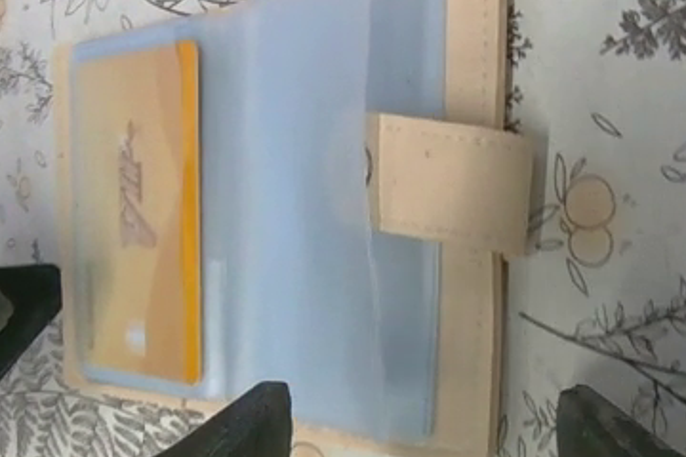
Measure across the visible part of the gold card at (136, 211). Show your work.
Physical size ≈ 8.7 cm
Endpoints: (134, 52), (139, 374)
Size in the image = √((139 - 134)² + (374 - 52)²) = 322 px
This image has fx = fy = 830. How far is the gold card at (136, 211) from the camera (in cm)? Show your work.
Distance = focal length × physical size / size in the image = 830 × 8.7 / 322 = 22.4 cm
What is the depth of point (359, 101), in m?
0.18
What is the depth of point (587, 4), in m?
0.15
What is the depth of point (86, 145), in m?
0.24
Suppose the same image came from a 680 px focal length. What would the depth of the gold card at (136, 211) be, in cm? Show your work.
Distance = focal length × physical size / size in the image = 680 × 8.7 / 322 = 18.4 cm
